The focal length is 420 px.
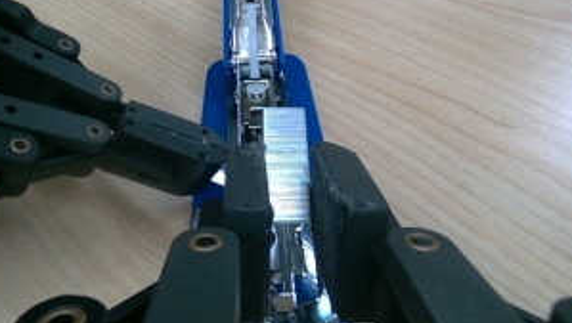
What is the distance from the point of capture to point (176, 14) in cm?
24.1

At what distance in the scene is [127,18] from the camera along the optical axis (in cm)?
24.0

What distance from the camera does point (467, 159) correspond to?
0.605 feet

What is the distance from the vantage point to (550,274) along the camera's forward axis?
0.157 metres

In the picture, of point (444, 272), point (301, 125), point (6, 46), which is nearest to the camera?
point (444, 272)

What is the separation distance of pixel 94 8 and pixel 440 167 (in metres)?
0.217

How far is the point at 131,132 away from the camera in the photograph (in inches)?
5.12

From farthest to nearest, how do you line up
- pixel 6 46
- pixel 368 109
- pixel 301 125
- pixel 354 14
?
pixel 354 14
pixel 368 109
pixel 6 46
pixel 301 125

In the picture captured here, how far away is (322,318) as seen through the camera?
128 millimetres

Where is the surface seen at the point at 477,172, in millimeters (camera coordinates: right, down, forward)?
(80, 5, 181)

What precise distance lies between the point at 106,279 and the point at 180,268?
0.110m

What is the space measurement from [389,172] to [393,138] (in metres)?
0.019

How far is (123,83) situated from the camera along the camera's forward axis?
0.210 meters

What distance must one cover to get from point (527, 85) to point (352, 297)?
17.8 cm

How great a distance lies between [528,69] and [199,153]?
0.172 metres

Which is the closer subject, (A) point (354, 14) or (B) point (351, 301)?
(B) point (351, 301)

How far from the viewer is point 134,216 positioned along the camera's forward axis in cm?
16.8

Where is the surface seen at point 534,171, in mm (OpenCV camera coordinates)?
(104, 4, 181)

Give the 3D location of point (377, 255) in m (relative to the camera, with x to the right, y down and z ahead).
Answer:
(0.016, 0.016, 0.074)

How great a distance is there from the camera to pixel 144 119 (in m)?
0.136

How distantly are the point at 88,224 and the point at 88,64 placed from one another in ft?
0.323

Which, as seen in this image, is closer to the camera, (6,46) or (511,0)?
(6,46)

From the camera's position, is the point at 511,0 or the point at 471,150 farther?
the point at 511,0
